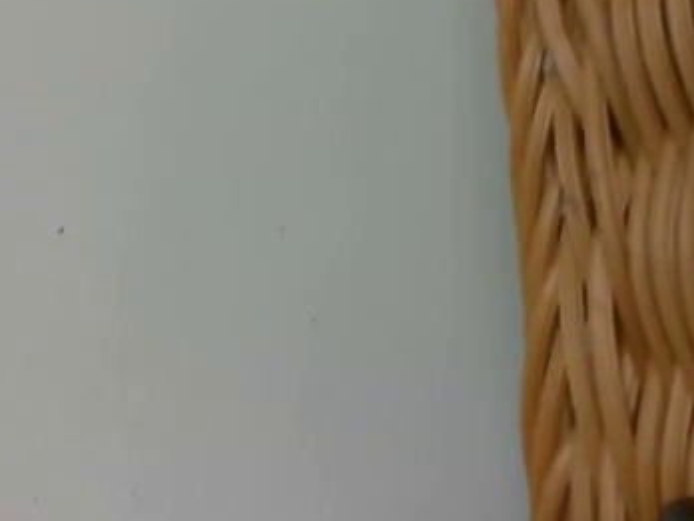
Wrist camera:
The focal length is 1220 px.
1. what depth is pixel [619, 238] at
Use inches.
around 5.7 inches
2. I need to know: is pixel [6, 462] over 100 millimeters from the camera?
yes
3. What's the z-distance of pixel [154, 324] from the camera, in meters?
around 0.235 meters
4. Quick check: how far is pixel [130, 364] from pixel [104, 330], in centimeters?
around 0.8 centimeters
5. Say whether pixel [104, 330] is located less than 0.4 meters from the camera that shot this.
yes
